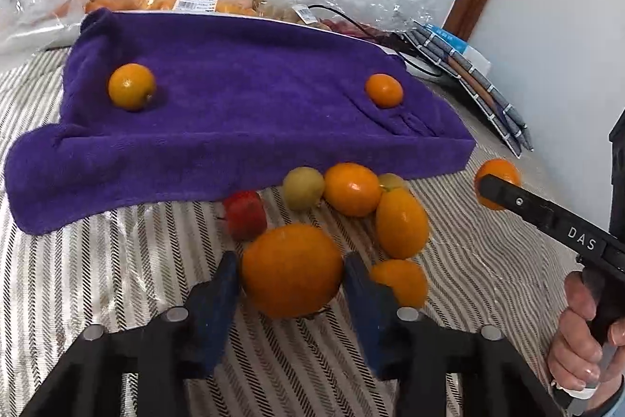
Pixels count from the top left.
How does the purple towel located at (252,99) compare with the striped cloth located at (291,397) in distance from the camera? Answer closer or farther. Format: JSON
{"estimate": "farther"}
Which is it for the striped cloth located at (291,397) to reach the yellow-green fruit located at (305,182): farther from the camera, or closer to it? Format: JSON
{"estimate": "farther"}
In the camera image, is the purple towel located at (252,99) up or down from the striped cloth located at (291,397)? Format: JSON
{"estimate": "up"}
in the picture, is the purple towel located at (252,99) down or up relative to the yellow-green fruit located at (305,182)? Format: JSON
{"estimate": "up"}
